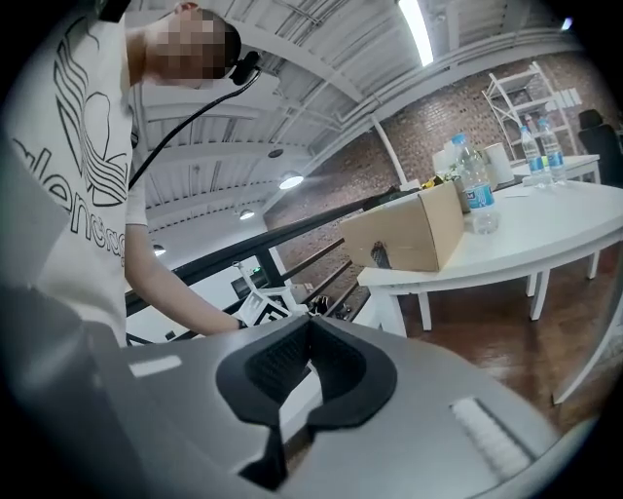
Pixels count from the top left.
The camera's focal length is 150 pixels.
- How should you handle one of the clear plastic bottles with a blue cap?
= Grip it gently around the middle and keep it upright, so the thin plastic isn't crushed.
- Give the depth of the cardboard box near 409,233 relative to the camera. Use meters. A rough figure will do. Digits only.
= 0.2
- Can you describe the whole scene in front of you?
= You are in an indoor space with a brick wall, a white ceiling with exposed beams and lights, and a brown floor. A person in a white printed T-shirt stands on the left, next to dark railings, while a white table on the right holds a cardboard box and plastic bottles. Farther back there are more bottles on another white surface and a white shelving rack by the wall.
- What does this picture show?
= It shows a fisheye view past your black gripper jaws of a room with a person in a white T-shirt on the left and a white table holding a box and bottles on the right.
